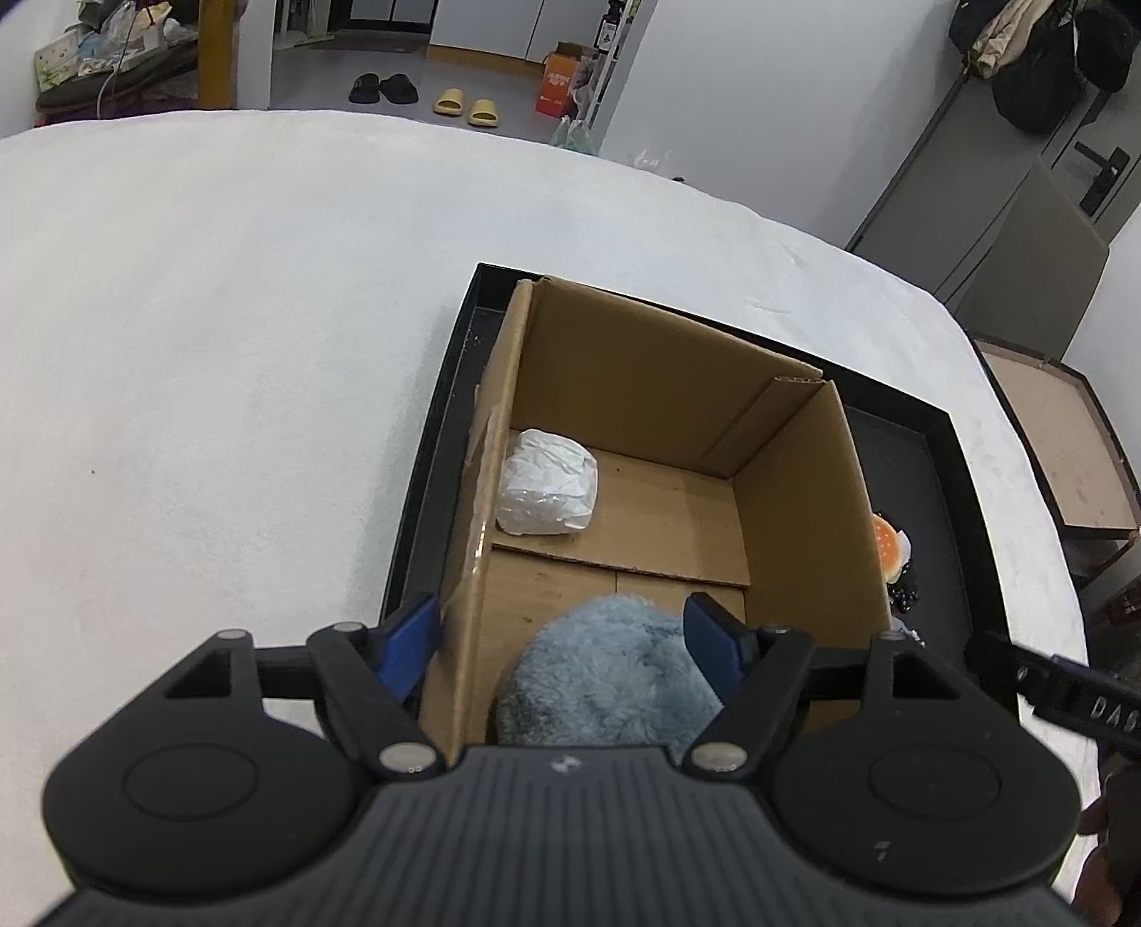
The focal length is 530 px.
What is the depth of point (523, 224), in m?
0.42
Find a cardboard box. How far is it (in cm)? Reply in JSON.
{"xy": [731, 484], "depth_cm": 29.1}
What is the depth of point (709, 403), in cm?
24.5
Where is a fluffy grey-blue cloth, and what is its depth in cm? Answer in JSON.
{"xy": [607, 674], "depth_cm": 15.1}
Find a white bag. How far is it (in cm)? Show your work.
Location: (548, 487)
Opposite edges: (540, 534), (558, 435)
Size in the image = √((558 - 540)² + (534 - 435)²) = 101 px
Physical size ≈ 4.5 cm
Distance = focal length · physical size / size in the image = 530 · 4.5 / 101 = 23.6 cm
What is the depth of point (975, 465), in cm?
42.3
